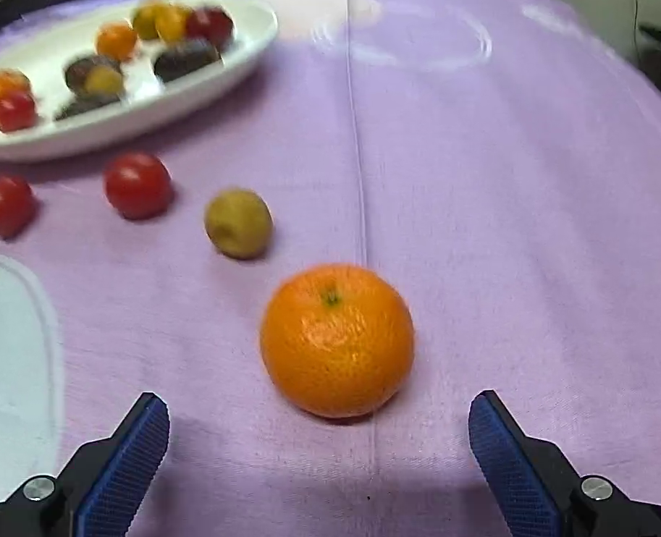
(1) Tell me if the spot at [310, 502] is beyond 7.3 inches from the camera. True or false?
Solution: False
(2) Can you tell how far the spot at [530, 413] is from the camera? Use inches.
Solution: 5.1 inches
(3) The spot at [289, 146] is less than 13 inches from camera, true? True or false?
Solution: True
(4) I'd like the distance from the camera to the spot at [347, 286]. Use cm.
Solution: 12.2 centimetres
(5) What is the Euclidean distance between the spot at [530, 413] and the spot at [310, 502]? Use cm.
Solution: 7.5 centimetres
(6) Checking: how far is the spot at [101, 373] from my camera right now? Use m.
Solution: 0.139 metres
